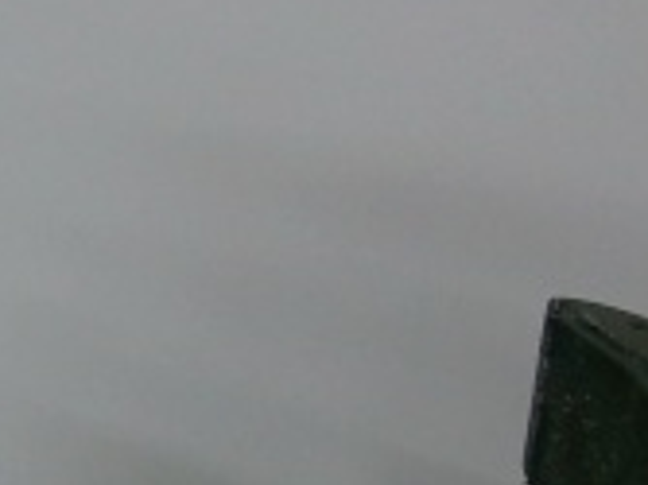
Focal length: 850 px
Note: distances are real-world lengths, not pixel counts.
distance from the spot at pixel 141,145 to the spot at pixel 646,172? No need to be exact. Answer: 4 inches
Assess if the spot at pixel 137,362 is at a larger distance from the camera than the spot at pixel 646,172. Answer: no
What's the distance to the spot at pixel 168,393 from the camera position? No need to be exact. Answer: 5 inches
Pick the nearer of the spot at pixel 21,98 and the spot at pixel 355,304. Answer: the spot at pixel 355,304
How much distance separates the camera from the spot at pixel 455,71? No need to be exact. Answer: 7 inches
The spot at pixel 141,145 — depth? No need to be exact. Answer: 6 inches
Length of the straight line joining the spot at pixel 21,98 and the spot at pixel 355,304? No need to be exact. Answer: 3 inches
